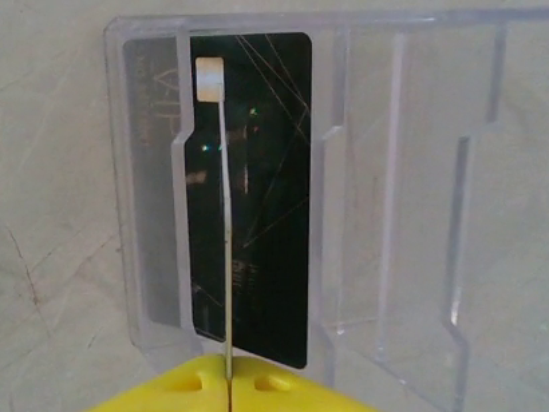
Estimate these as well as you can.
[INFO] point (x=358, y=250) camera range (centimeters): 18.6
[INFO] depth at point (x=484, y=214) (centimeters): 19.4
[INFO] point-to-point distance point (x=409, y=181)–point (x=358, y=250) (centimeters): 2.9
[INFO] distance camera to point (x=520, y=131) (centimeters): 18.8
[INFO] 3D dist point (x=520, y=131) to point (x=484, y=214) (centimeters): 3.1
[INFO] distance from camera to point (x=454, y=146) (centimeters): 18.3
[INFO] nearer item, point (x=68, y=34) vs point (x=409, y=181): point (x=68, y=34)
